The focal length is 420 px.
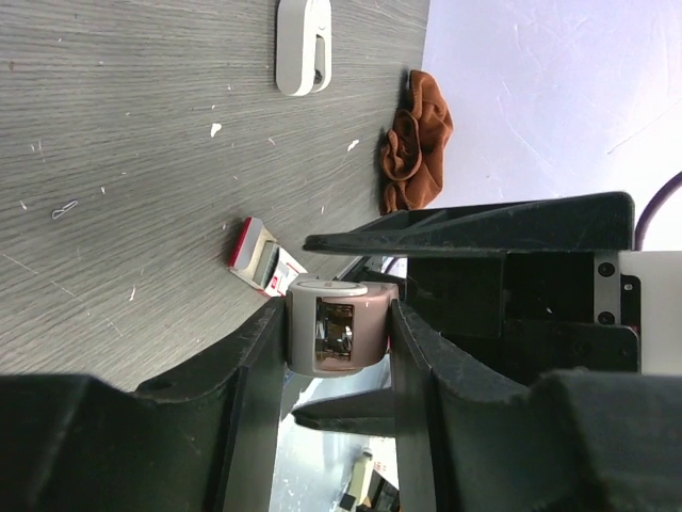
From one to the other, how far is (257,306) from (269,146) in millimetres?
127

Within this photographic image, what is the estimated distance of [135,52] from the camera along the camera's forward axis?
0.187m

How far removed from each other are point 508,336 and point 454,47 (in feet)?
2.034

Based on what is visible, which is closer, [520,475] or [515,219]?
[520,475]

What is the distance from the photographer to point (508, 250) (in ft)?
0.518

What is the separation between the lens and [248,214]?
302 millimetres

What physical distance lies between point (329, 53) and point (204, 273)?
182 mm

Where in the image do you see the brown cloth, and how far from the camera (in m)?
(416, 139), 0.571 m

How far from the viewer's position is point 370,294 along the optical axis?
129 millimetres

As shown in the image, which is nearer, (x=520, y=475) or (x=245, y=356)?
(x=520, y=475)

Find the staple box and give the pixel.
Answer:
(259, 254)

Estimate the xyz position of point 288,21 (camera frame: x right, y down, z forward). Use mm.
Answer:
(-35, -156, 274)

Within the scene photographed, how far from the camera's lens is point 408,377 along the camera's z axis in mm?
95

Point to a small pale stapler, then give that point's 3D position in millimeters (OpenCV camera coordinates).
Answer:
[336, 357], at (-2, 30, 126)

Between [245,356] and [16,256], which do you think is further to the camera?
[16,256]

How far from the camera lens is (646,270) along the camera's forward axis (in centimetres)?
16.5

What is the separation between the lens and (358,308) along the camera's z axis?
4.97 inches

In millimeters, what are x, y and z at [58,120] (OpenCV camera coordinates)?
(-111, -54, 162)

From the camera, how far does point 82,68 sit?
0.547ft

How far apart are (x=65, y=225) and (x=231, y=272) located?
0.415 feet
